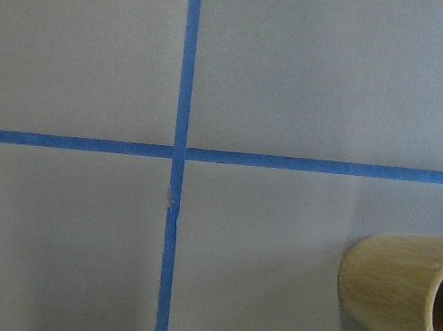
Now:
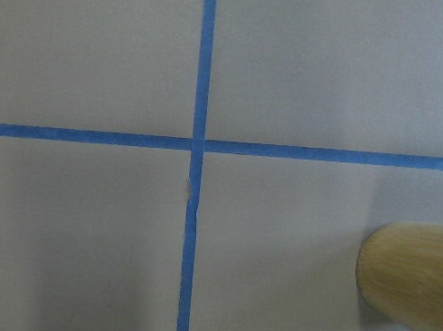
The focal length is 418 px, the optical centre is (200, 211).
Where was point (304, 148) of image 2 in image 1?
[285, 157]
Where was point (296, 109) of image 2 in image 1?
[278, 119]
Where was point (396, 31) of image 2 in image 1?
[378, 43]
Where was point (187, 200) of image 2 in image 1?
[168, 208]
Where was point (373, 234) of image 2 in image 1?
[355, 246]
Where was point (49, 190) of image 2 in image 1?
[28, 196]
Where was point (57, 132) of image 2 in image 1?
[38, 137]
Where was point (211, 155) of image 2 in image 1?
[192, 163]
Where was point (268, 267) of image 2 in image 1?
[248, 277]
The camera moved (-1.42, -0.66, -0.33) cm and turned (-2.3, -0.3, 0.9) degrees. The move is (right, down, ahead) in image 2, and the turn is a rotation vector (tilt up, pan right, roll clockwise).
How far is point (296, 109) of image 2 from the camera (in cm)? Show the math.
In image 1: (278, 119)
Lens distortion: small
Corrected for the turn = (278, 119) rotated by (2.3, 0.3, -0.9) degrees = (279, 100)
Shift in x = 279 - 296 = -17 px
Pixels from centre = 279 - 200 = 79 px
Depth = (focal length · move right - pixels from centre · move ahead) / shift = (418 · (-1.42) - 79 · (-0.33)) / (-17) = (-593.56 - (-26.07)) / (-17) = -567.49 / (-17) = 33.4 cm
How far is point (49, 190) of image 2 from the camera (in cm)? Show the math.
In image 1: (28, 196)
Lens distortion: small
Corrected for the turn = (28, 196) rotated by (2.3, 0.3, -0.9) degrees = (30, 182)
Shift in x = 30 - 49 = -19 px
Pixels from centre = 30 - 200 = -170 px
Depth = (focal length · move right - pixels from centre · move ahead) / shift = (418 · (-1.42) - (-170) · (-0.33)) / (-19) = (-593.56 - 56.1) / (-19) = -649.66 / (-19) = 34.2 cm
